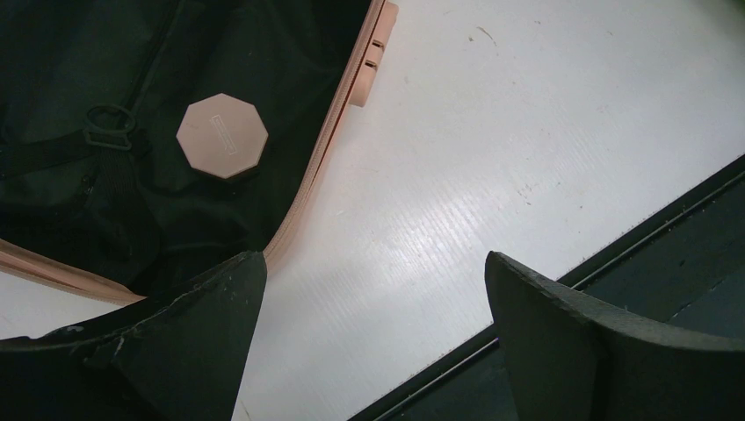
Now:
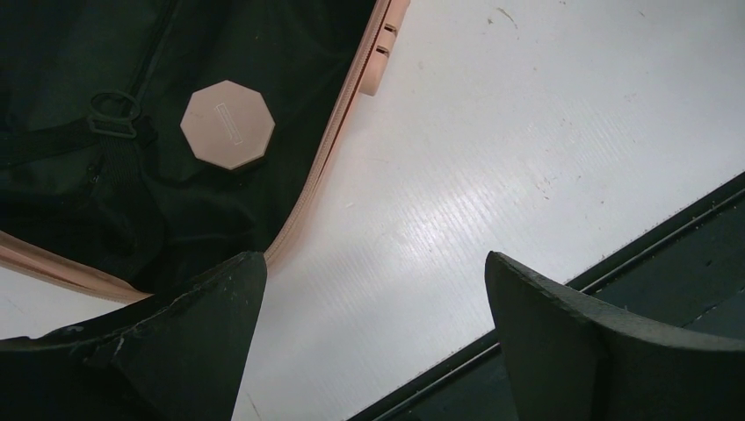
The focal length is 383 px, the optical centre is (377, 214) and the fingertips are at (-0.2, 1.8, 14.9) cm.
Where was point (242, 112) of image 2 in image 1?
[236, 124]
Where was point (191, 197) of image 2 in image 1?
[186, 207]
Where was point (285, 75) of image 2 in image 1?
[277, 89]
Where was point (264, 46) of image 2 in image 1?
[257, 61]
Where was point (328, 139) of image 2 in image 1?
[321, 146]
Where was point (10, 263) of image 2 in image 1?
[9, 268]
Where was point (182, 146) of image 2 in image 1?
[177, 156]
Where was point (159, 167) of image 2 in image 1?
[154, 177]
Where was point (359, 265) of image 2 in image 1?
[351, 271]
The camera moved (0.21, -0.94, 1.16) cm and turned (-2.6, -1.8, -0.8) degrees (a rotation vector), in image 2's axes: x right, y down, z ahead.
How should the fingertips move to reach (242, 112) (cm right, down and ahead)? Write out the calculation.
Match in image 1: (236, 124)
Lens distortion: small
Corrected for the turn = (236, 124) rotated by (2.6, 1.8, 0.8) degrees = (249, 105)
Parallax in x = 249 - 242 = 7 px, too small to triangulate
Depth by eye ≈ 28.9 cm
Right of the camera = (x - centre x) * depth / focal length = (242 - 377) * 28.9 / 383 = -10.2 cm
Down from the camera = (y - centre y) * depth / focal length = (112 - 214) * 28.9 / 383 = -7.7 cm
Offset = (right, down, depth) - fingertips = (-10.2, -7.7, 28.9) - (-0.2, 1.8, 14.9) = (-10.0, -9.5, 14.0) cm
Is that point where the fingertips would close? no
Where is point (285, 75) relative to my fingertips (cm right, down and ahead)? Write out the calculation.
Match in image 1: (277, 89)
Lens distortion: small
Corrected for the turn = (277, 89) rotated by (2.6, 1.8, 0.8) degrees = (290, 69)
Parallax in y = 69 - 75 = -6 px, too small to triangulate
Depth by eye ≈ 31.9 cm
Right of the camera = (x - centre x) * depth / focal length = (285 - 377) * 31.9 / 383 = -7.7 cm
Down from the camera = (y - centre y) * depth / focal length = (75 - 214) * 31.9 / 383 = -11.6 cm
Offset = (right, down, depth) - fingertips = (-7.7, -11.6, 31.9) - (-0.2, 1.8, 14.9) = (-7.5, -13.4, 17.0) cm
Is that point where the fingertips would close? no
